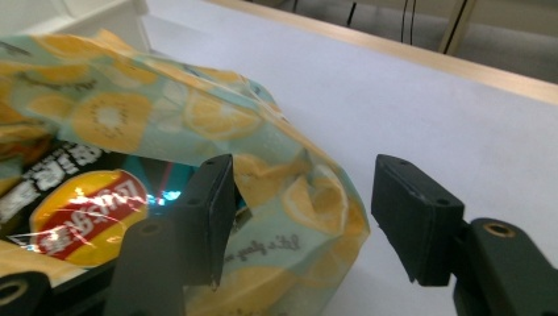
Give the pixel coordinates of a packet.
(84, 203)

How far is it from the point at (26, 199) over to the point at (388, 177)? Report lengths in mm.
192 millimetres

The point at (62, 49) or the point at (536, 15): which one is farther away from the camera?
the point at (536, 15)

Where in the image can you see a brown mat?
brown mat not visible

